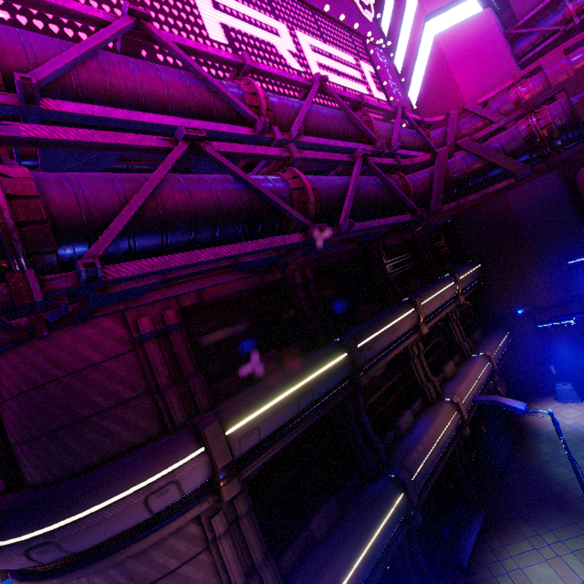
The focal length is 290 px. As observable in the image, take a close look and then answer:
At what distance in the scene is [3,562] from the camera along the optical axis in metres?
5.35

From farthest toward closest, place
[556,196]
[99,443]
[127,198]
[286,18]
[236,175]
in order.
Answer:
1. [556,196]
2. [286,18]
3. [99,443]
4. [236,175]
5. [127,198]

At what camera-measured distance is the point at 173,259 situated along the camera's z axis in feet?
13.7

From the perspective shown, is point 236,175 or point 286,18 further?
point 286,18

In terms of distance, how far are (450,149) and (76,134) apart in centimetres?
1128

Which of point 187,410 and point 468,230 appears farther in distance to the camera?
point 468,230

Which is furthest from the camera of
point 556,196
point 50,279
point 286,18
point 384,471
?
point 556,196

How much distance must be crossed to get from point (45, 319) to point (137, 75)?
4543mm

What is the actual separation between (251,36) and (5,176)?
9.74m

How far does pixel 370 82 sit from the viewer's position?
47.9 ft

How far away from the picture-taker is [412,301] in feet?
41.7

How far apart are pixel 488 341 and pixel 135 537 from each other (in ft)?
62.1

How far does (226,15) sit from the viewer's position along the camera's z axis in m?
9.24

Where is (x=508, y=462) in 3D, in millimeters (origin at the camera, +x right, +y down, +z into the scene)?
(10605, 8328, 14289)

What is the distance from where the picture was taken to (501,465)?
1328cm

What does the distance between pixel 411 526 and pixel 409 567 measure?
1.50 metres

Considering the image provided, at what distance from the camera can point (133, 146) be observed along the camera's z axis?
4316mm

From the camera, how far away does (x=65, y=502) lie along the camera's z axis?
17.4ft

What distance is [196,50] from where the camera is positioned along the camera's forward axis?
20.0 feet

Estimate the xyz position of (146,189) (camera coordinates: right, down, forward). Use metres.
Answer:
(-2.00, -1.41, 4.01)

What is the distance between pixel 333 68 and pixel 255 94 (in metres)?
8.02

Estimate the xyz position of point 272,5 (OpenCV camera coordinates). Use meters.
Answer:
(-0.74, -10.82, 11.05)
